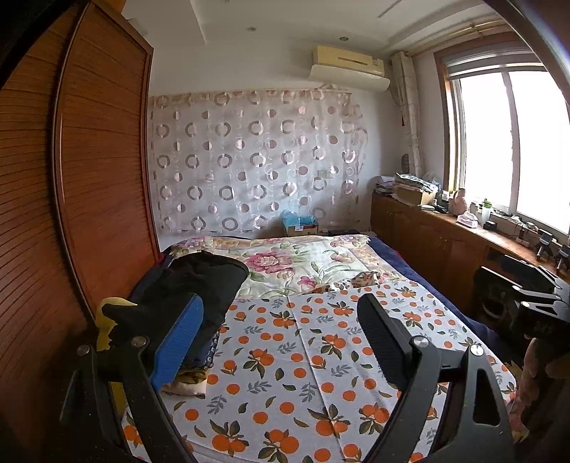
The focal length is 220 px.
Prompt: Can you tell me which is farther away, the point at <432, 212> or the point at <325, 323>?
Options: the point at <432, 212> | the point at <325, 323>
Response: the point at <432, 212>

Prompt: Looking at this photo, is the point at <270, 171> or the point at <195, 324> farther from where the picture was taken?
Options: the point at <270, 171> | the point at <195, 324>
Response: the point at <270, 171>

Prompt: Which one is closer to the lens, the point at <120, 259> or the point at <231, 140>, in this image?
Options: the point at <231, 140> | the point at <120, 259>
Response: the point at <120, 259>

